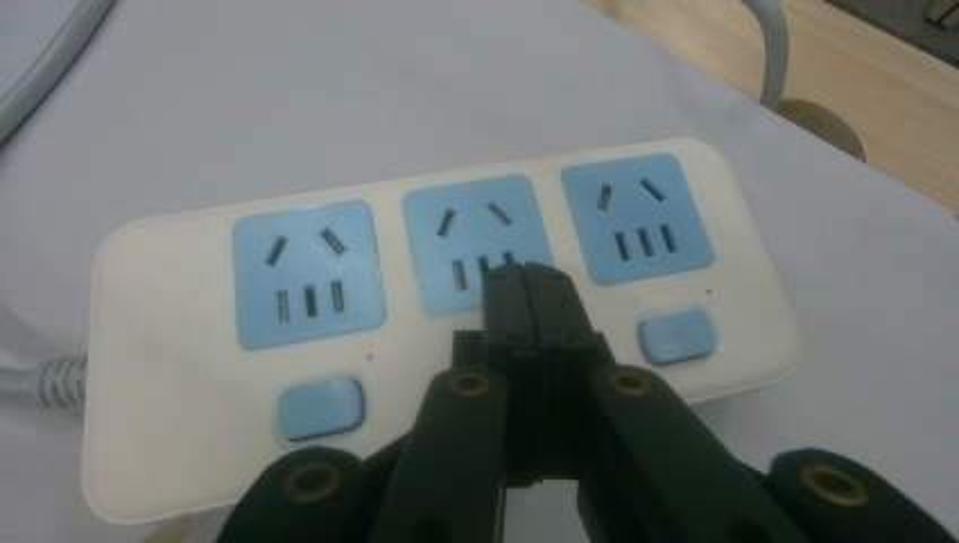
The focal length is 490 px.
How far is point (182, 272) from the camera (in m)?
0.116
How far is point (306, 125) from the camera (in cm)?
16.6
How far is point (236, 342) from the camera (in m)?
0.111
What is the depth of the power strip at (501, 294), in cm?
11.6
